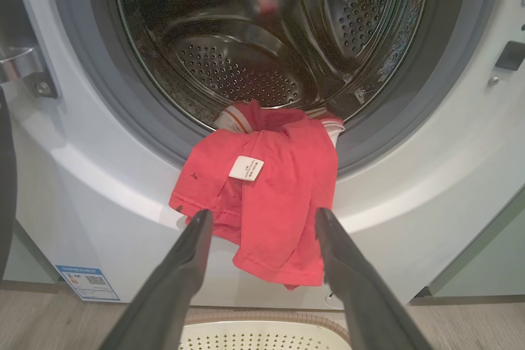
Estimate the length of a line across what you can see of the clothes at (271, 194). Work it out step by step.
Real size ≈ 16.7 cm
Edges: (178, 178), (332, 205)
Size in the image = sqrt((332 - 178)^2 + (205 - 178)^2) = 156 px
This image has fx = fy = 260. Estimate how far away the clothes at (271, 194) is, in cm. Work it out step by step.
Distance = focal length * real size / size in the image = 260 * 16.7 / 156 = 27.8 cm
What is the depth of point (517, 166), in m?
0.27
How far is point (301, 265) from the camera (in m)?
0.32
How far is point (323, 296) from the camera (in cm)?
45.7
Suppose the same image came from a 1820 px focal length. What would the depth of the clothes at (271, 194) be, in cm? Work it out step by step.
Distance = focal length * real size / size in the image = 1820 * 16.7 / 156 = 194.8 cm
